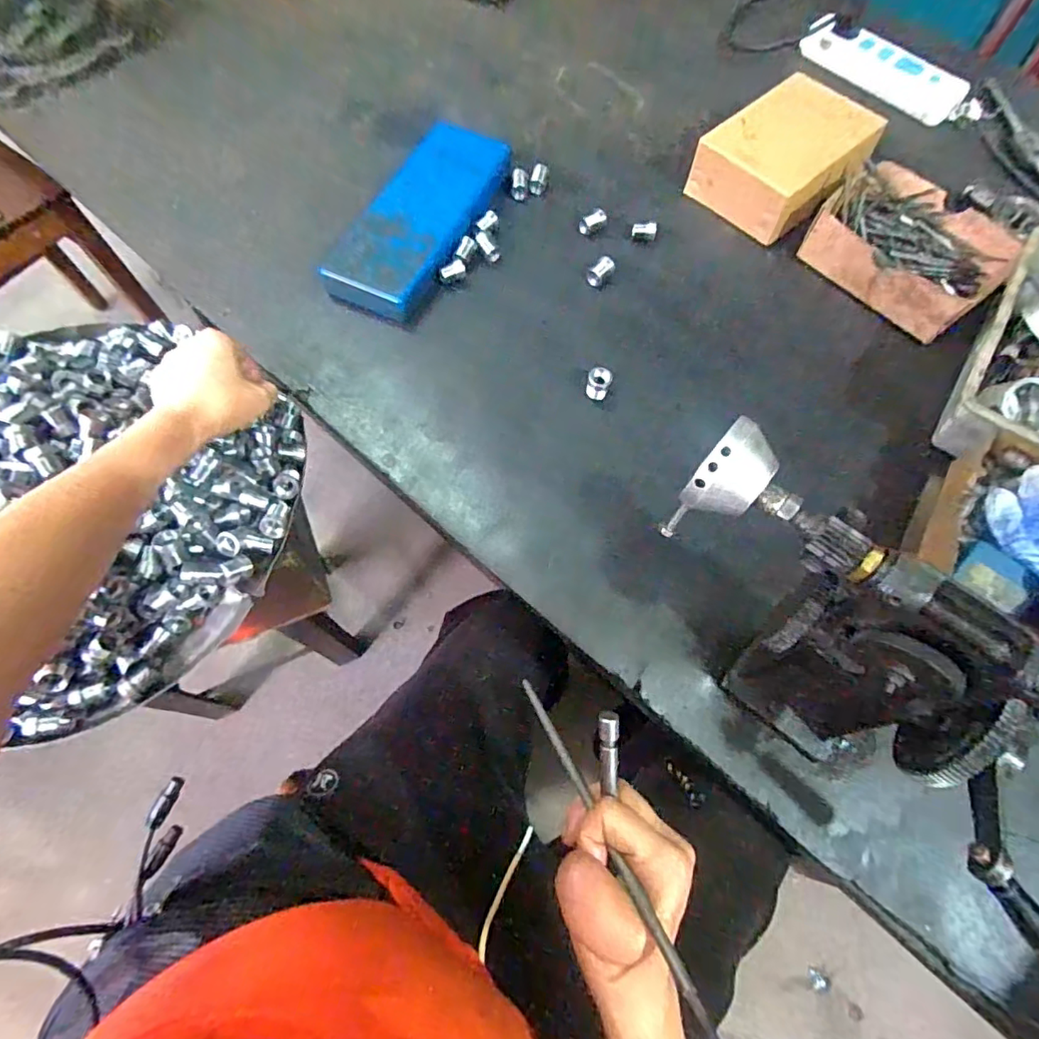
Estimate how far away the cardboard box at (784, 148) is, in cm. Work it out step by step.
Edge pixels: (716, 216), (842, 94)
Physical span ≈ 18.5 cm
Apparent span = √((842 − 716)² + (216 − 94)²) = 175 px
Focal length ≈ 550 px
Distance from the camera = focal length × physical span / apparent span = 550 × 18.5 / 175 = 58.1 cm
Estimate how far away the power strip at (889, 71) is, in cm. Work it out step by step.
Edge pixels: (807, 32), (976, 119)
Physical span ≈ 23.5 cm
Apparent span = √((976 − 807)² + (119 − 32)²) = 190 px
Distance from the camera = focal length × physical span / apparent span = 550 × 23.5 / 190 = 68.0 cm
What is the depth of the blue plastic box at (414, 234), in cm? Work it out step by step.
Edge pixels: (474, 131), (356, 308)
Physical span ≈ 21.3 cm
Apparent span = √((474 − 356)² + (308 − 131)²) = 213 px
Distance from the camera = focal length × physical span / apparent span = 550 × 21.3 / 213 = 55.0 cm
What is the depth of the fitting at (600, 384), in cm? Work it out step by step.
Edge pixels: (599, 366), (599, 402)
Physical span ≈ 3.2 cm
Apparent span = 402 − 366 = 36 px
Distance from the camera = focal length × physical span / apparent span = 550 × 3.2 / 36 = 48.9 cm
